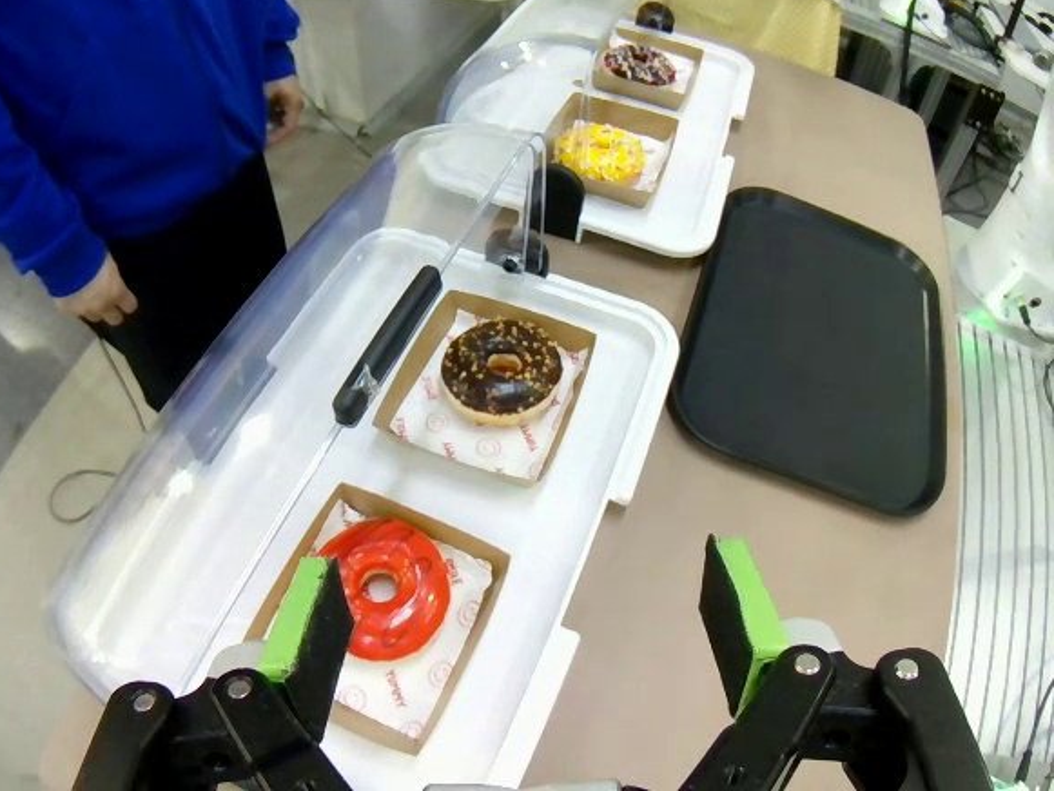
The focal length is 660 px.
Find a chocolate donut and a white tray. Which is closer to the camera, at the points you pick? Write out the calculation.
Chocolate donut: pixel (503, 365), depth ≈ 50.8 cm
White tray: pixel (543, 523), depth ≈ 45.6 cm
Comparison: 45.6 < 50.8
Closer: white tray
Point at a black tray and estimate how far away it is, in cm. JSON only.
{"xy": [810, 378], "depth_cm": 53.3}
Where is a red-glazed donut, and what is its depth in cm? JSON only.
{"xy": [378, 546], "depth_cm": 41.1}
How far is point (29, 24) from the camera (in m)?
0.439
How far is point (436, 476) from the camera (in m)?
0.481
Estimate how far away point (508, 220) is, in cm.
56.1
